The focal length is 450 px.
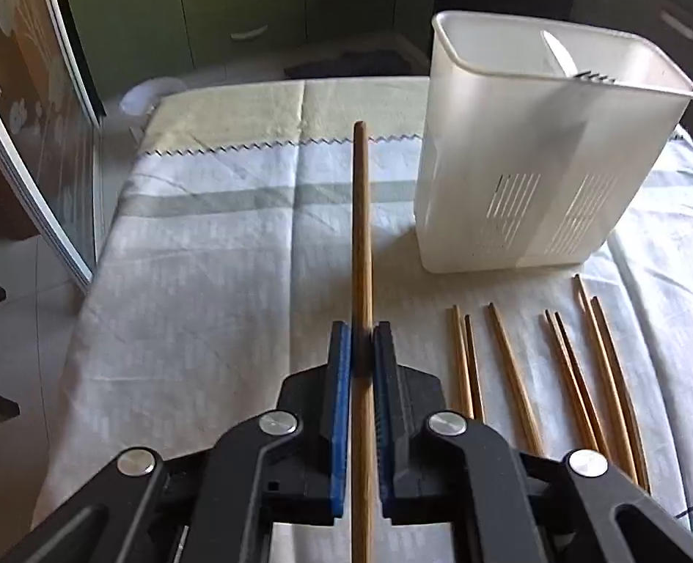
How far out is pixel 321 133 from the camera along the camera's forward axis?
38.4 cm

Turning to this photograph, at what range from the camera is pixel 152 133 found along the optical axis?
1.259 feet

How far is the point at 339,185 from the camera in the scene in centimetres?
34.8

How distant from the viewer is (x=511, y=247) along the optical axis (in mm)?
278

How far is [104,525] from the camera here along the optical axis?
0.06 metres

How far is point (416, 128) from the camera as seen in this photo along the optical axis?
0.39 meters

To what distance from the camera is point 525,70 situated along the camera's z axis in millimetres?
218

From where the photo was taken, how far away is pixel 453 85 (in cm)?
18.1

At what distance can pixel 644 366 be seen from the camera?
260 mm

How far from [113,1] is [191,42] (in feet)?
1.18

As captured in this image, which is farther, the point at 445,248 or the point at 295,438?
the point at 445,248

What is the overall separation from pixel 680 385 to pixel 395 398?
0.28m

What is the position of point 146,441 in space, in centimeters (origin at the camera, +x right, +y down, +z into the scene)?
(-11.7, 9.7, 23.7)

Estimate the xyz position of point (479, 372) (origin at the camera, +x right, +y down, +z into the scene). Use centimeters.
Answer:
(8.0, 5.7, 26.3)

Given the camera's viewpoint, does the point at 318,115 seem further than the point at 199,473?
Yes

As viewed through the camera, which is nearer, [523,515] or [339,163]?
[523,515]

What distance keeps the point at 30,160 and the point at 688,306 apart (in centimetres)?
109.0

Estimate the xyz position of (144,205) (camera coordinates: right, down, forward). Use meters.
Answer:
(-0.163, -0.058, 0.336)

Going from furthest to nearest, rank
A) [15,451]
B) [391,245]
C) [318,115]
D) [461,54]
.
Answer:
[15,451]
[318,115]
[391,245]
[461,54]

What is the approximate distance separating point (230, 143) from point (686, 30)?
0.92 meters

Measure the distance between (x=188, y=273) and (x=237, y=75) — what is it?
1609 millimetres

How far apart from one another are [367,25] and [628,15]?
122.7cm

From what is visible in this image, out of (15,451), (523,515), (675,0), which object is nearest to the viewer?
(523,515)
